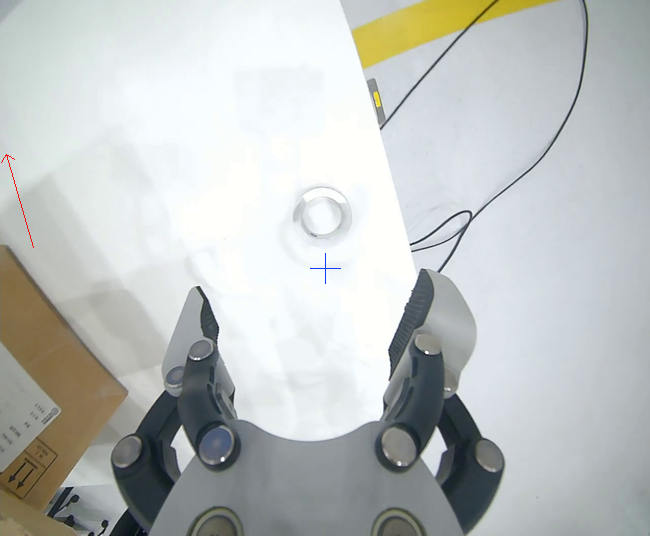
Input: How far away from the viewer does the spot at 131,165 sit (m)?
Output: approximately 0.212 meters
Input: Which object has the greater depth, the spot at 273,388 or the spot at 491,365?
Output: the spot at 491,365
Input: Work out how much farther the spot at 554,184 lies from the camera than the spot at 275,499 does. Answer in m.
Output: approximately 0.680 meters
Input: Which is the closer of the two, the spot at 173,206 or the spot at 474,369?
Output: the spot at 173,206
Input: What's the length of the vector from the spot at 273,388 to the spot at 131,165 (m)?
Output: approximately 0.289 meters
